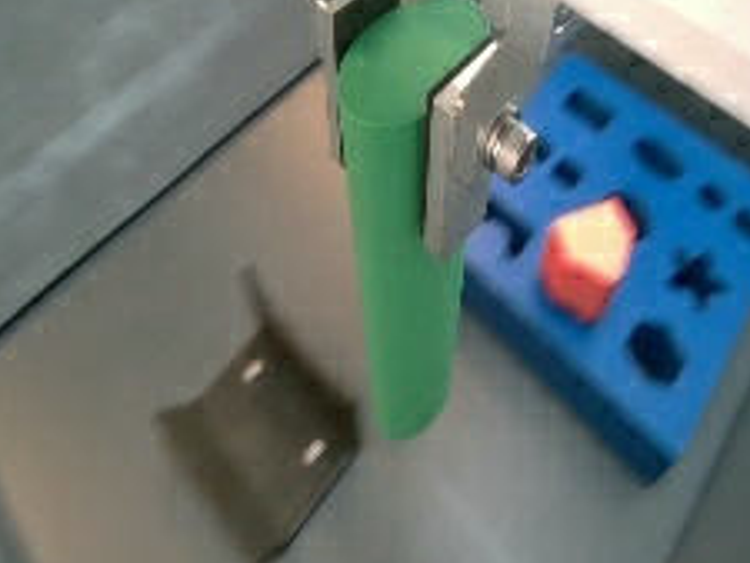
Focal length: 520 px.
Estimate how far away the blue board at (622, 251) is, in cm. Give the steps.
Real size ≈ 23.0 cm
Opposite edges: (541, 373), (698, 138)
Size in pixels = √((698 - 541)² + (373 - 138)²) = 283 px
Depth = focal length · real size / size in pixels = 520 · 23.0 / 283 = 42.3 cm
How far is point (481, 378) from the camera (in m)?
0.437
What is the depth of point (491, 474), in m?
0.404
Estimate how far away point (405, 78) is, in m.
0.123
